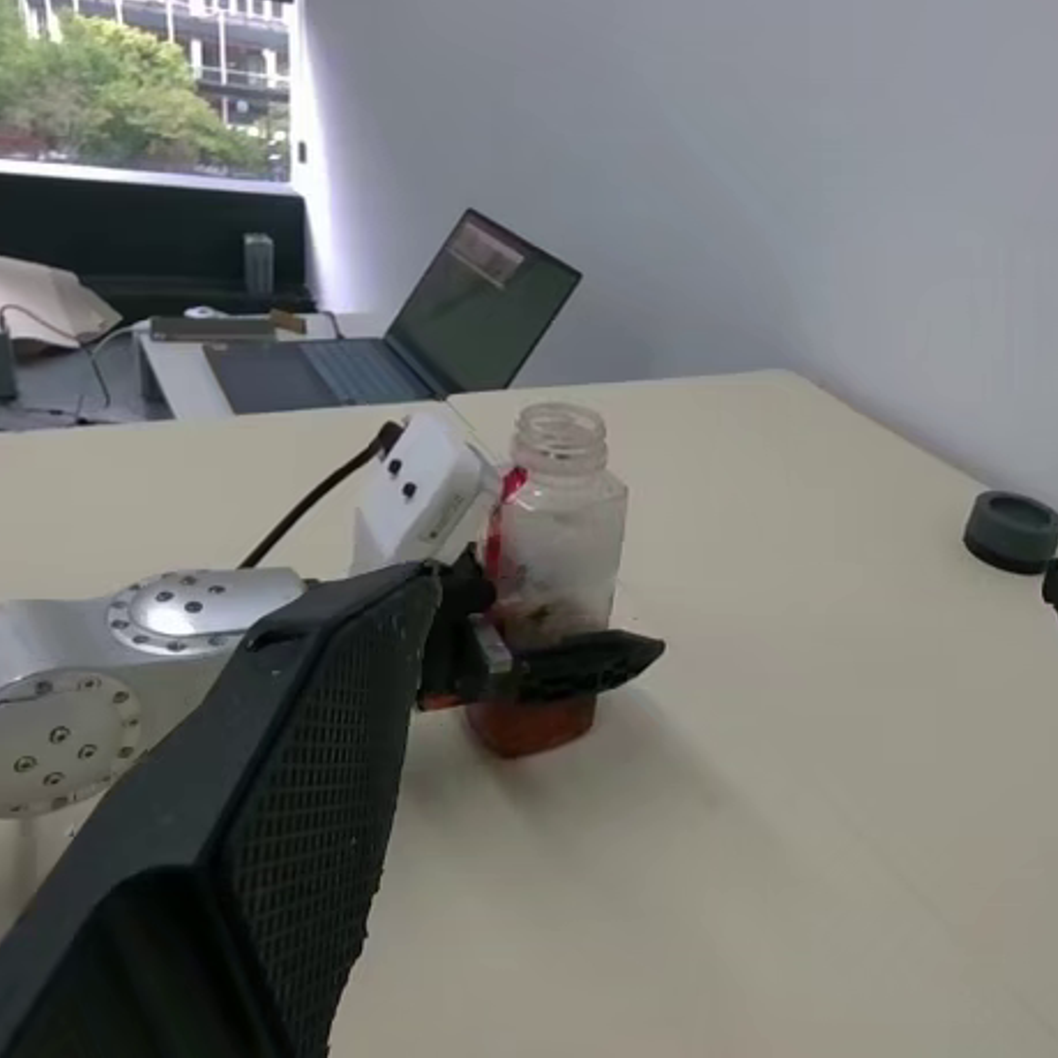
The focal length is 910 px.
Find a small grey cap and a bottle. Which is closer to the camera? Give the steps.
Small grey cap: at (1015, 533), depth ≈ 60.4 cm
Bottle: at (554, 549), depth ≈ 35.6 cm
Compare the depths: 35.6 < 60.4
Closer to the camera: bottle
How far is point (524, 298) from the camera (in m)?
1.041
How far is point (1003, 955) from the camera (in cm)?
35.4
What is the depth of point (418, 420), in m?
0.348
